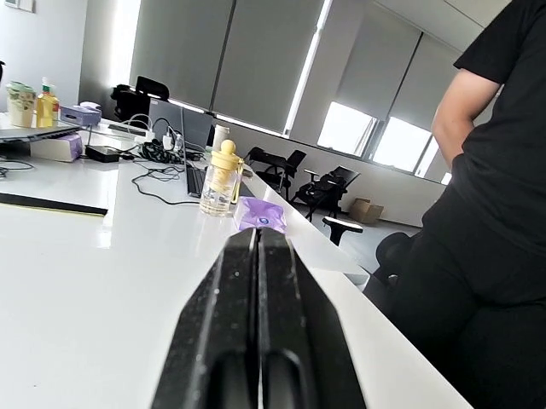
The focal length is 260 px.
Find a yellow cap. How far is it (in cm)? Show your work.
Pixel: (224, 159)
Edge pixels: (225, 140), (225, 169)
Size in pixels = 169 - 140 = 29 px
True size ~ 6.8 cm
Distance from the camera = focal length * true size / size in pixels = 260 * 6.8 / 29 = 61.0 cm
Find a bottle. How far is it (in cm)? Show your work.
Pixel: (220, 179)
Edge pixels: (211, 214), (231, 141)
Size in pixels = sqrt((231 - 211)**2 + (214 - 141)**2) = 76 px
True size ~ 18.1 cm
Distance from the camera = focal length * true size / size in pixels = 260 * 18.1 / 76 = 61.9 cm
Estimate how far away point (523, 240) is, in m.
0.409
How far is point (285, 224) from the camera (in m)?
0.639
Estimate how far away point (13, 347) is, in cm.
22.1
